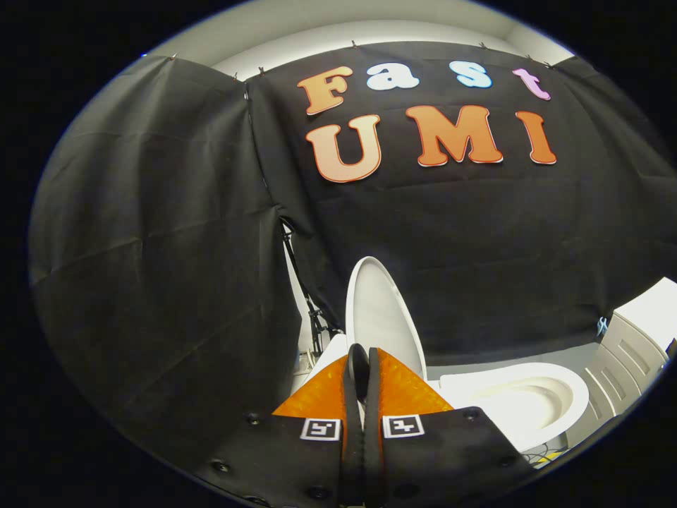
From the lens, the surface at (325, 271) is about 50.0 inches away.
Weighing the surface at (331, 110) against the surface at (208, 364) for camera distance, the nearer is the surface at (208, 364).
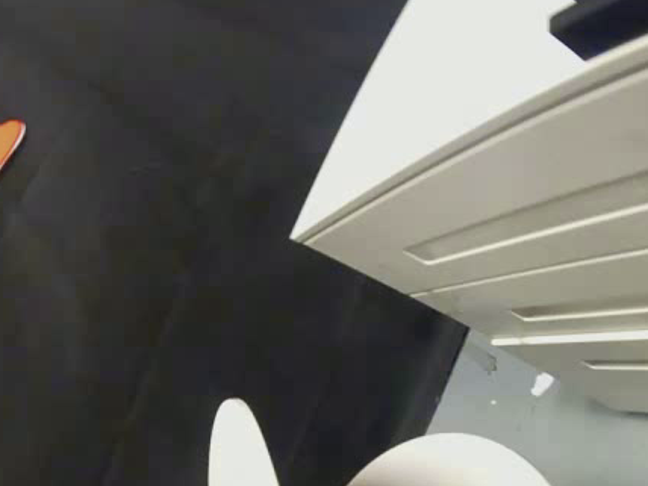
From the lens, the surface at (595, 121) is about 7.5 inches away.
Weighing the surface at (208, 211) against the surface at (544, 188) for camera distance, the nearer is the surface at (544, 188).
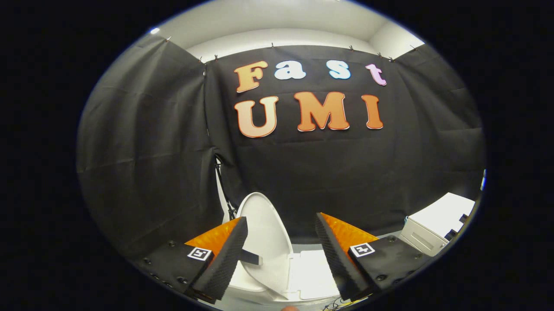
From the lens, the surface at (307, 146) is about 39.5 inches away.
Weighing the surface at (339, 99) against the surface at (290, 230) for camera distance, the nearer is the surface at (339, 99).
